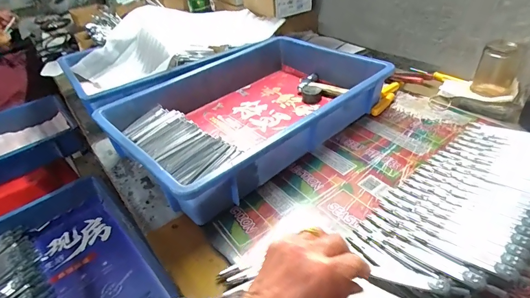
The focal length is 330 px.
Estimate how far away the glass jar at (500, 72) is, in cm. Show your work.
Endpoints: (507, 40), (488, 97)
Actual size ≈ 10.1 cm
Size in the image = √((507 − 488)² + (97 − 40)²) = 60 px
Distance from the camera = focal length × actual size ÷ size in the image = 330 × 10.1 ÷ 60 = 55.5 cm
